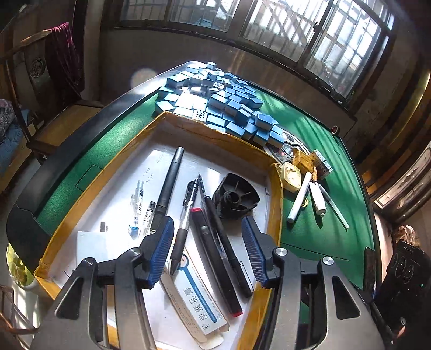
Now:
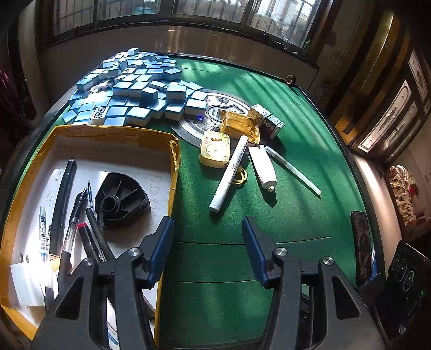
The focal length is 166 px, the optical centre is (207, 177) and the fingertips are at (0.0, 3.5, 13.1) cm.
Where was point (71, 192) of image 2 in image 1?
[178, 177]
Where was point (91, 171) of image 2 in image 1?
[197, 165]
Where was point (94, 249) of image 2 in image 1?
[211, 232]
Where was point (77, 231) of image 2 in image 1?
[191, 213]
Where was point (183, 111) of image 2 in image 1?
[268, 140]
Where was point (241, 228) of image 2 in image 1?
[303, 238]
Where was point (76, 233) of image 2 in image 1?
[190, 214]
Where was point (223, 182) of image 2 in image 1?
[296, 203]
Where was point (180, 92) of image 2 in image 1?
[268, 123]
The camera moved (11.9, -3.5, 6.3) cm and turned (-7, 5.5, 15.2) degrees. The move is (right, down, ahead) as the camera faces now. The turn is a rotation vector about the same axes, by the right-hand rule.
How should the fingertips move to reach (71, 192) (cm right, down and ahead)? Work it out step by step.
Match in image 1: (178, 177)
Lens distortion: too large to triangulate
Depth by eye ≈ 17.2 cm
Right of the camera ≈ -18.8 cm
Down from the camera ≈ 2.1 cm
Offset = (right, down, depth) - fingertips = (-18.8, 2.1, 17.2) - (0.0, 3.5, 13.1) = (-18.8, -1.4, 4.1) cm
Between the fingers? no
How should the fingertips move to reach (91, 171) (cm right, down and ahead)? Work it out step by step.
Match in image 1: (197, 165)
Lens distortion: too large to triangulate
Depth by eye ≈ 19.6 cm
Right of the camera ≈ -16.7 cm
Down from the camera ≈ -0.7 cm
Offset = (right, down, depth) - fingertips = (-16.7, -0.7, 19.6) - (0.0, 3.5, 13.1) = (-16.7, -4.2, 6.5) cm
Between the fingers? no
